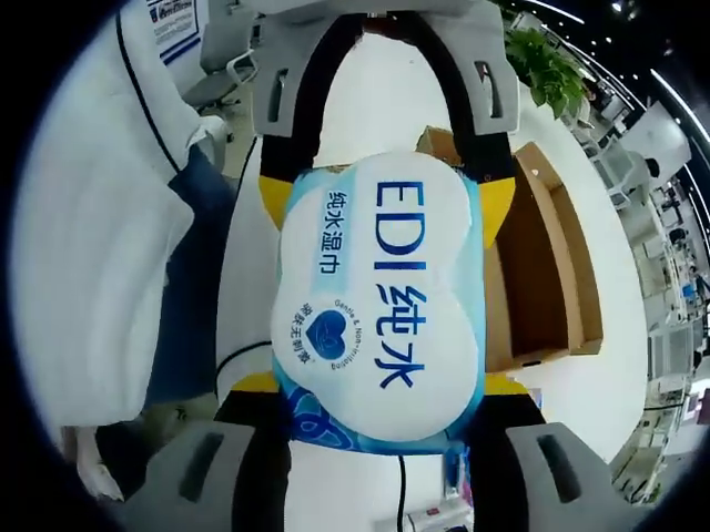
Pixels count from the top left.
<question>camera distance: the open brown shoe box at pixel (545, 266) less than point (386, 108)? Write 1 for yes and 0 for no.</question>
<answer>1</answer>
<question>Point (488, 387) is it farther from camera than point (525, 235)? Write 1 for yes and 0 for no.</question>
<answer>0</answer>
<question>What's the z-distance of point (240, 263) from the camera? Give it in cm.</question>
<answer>around 25 centimeters</answer>
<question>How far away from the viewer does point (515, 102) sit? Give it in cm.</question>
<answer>around 7 centimeters</answer>
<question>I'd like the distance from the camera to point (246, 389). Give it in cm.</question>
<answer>around 8 centimeters</answer>
